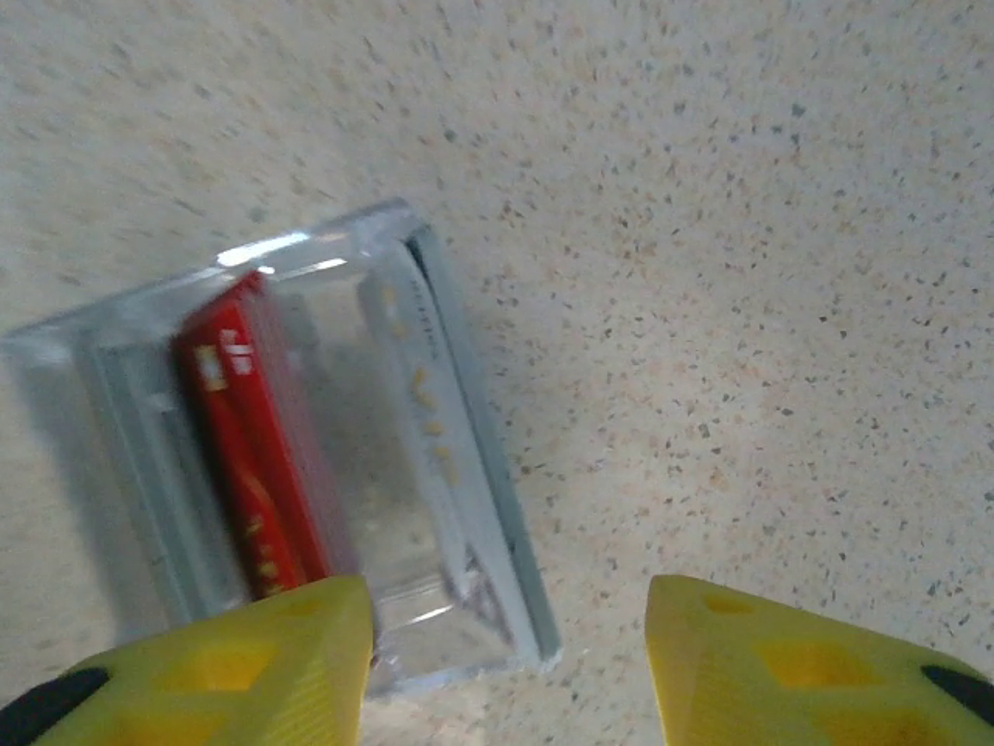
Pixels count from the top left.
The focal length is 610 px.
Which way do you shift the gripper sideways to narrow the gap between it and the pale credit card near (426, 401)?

left

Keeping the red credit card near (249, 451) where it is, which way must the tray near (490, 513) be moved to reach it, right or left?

left

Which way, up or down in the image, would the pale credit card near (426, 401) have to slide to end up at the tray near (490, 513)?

down

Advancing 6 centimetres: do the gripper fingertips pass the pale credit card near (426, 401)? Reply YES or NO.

YES

